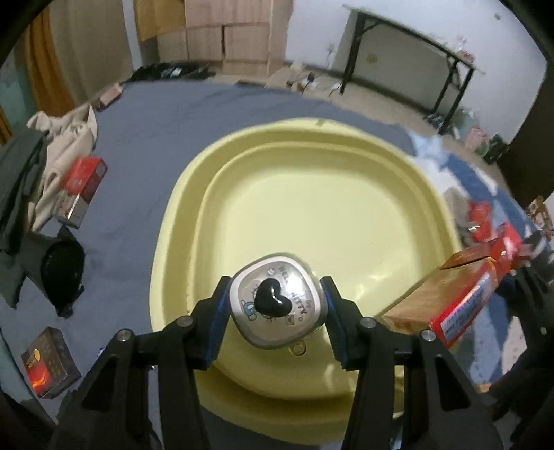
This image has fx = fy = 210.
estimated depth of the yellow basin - 19.6 cm
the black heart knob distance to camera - 8.8 cm
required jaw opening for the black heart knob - 1.3 cm
